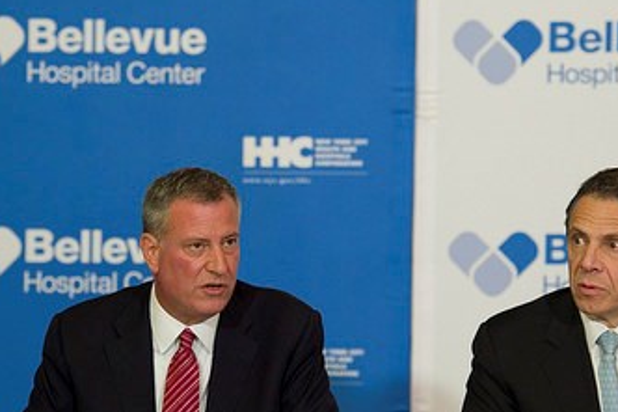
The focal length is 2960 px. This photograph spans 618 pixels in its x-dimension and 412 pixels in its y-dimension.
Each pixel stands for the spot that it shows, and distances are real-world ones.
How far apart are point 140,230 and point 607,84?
5.35 ft

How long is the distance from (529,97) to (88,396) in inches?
125

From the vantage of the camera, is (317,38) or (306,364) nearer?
(306,364)

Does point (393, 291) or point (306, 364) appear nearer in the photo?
point (306, 364)

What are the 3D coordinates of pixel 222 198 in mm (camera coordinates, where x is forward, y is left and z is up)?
(7001, 205, 18)

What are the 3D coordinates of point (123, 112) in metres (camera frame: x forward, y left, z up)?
(9.90, 0.62, 0.31)

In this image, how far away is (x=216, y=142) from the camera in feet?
32.4

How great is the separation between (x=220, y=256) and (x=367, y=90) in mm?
2977

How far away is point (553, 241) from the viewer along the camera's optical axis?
388 inches

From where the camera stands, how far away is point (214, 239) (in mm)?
6947

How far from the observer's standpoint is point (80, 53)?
9.92 m

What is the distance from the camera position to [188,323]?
721cm

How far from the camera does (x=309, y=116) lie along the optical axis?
32.4 ft

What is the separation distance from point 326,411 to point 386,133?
271 cm

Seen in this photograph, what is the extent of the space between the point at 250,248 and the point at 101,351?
2753 mm

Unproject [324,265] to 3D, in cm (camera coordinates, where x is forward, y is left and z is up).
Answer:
(985, -5, -20)

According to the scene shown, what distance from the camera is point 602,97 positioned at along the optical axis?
9.84 metres

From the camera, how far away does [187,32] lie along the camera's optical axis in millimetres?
9922

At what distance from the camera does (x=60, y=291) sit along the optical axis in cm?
989

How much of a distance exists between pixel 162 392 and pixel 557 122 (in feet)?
10.0
